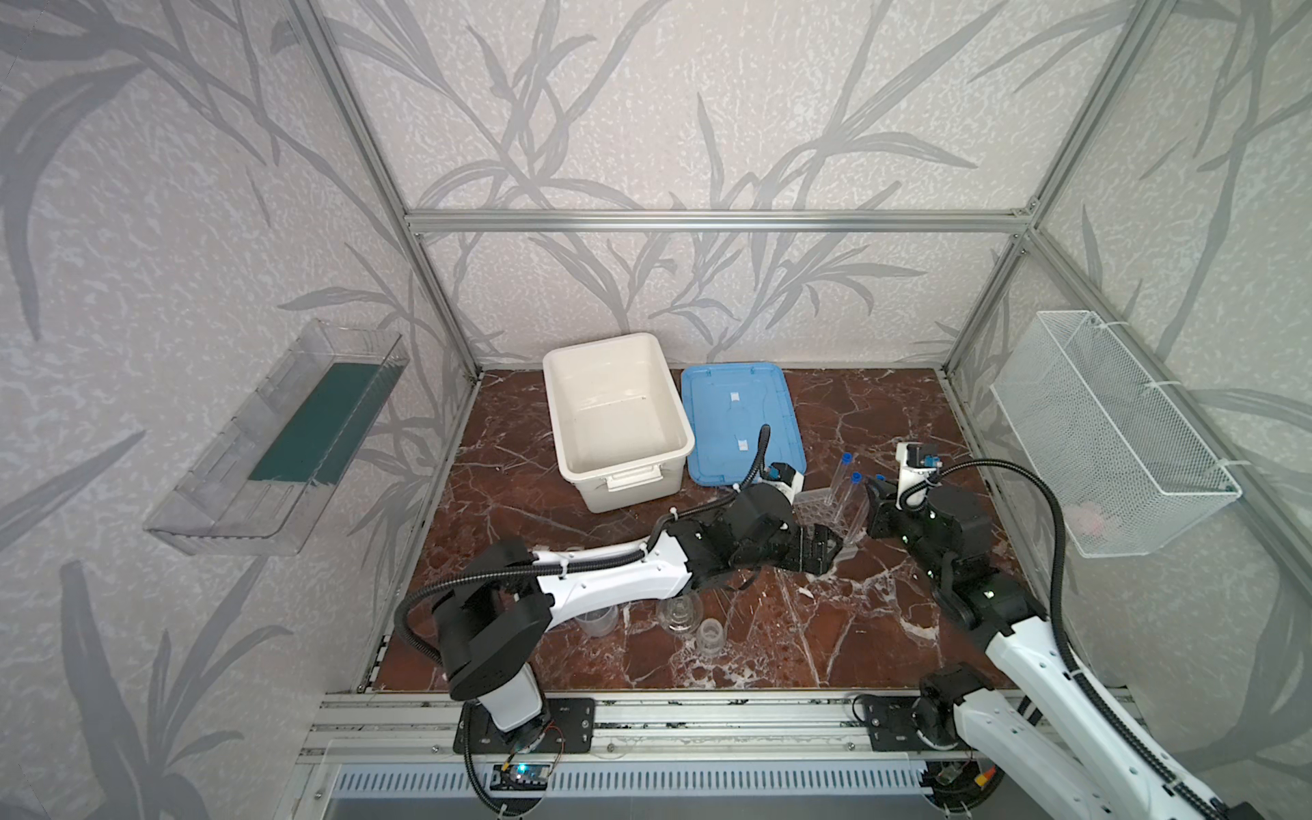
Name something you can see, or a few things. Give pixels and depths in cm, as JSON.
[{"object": "white plastic storage bin", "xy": [620, 429], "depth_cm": 111.4}, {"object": "white wire mesh basket", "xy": [1121, 462], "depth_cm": 64.5}, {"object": "small clear glass beaker", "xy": [711, 644], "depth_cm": 82.4}]
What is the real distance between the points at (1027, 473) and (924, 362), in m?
0.72
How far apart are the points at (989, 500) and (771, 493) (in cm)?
63.3
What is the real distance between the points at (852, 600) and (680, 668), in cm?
31.7
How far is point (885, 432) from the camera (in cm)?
111.4
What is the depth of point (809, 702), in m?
0.79
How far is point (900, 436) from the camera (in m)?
1.11
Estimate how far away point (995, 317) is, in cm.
111.5
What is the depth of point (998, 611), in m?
0.54
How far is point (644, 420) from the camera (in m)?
1.13
